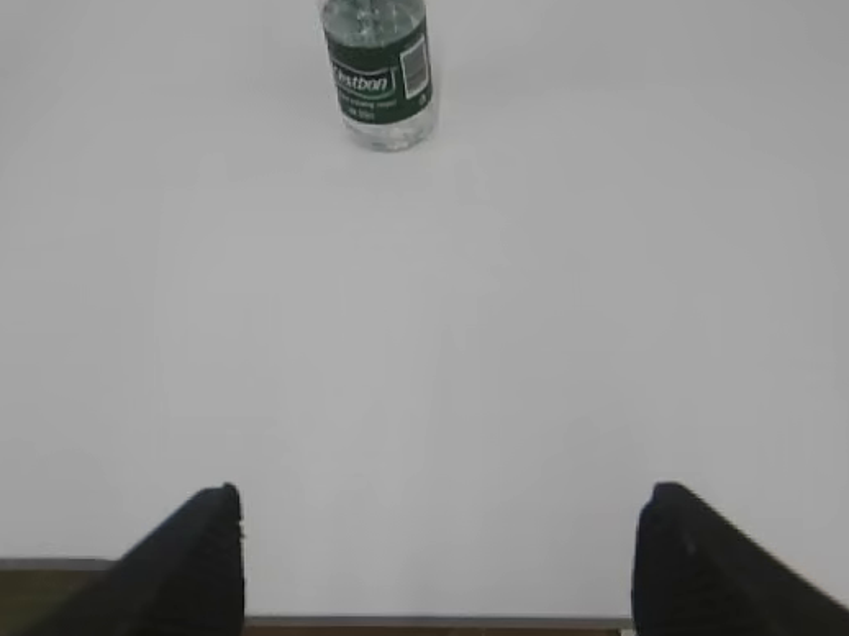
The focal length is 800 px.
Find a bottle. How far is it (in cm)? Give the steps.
Pixel: (376, 31)
Edges: (331, 67), (428, 57)
Size in pixels = √((428 - 331)² + (67 - 57)²) = 98 px
Actual size ≈ 5.4 cm
Depth = focal length × actual size / size in pixels = 800 × 5.4 / 98 = 44.1 cm
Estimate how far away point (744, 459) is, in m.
0.359
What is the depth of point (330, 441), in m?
0.379
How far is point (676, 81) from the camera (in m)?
0.504
